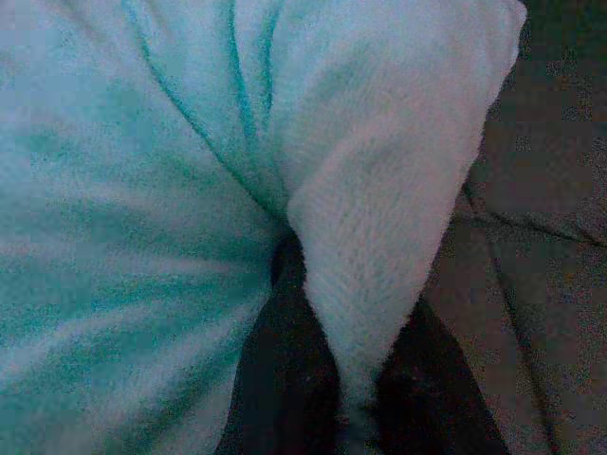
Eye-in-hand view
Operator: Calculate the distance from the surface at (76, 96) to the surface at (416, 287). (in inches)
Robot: 3.0
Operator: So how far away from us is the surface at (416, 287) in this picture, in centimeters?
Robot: 6.0
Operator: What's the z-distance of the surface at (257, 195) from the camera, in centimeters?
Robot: 8.9
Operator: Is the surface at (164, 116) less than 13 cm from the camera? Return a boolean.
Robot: True
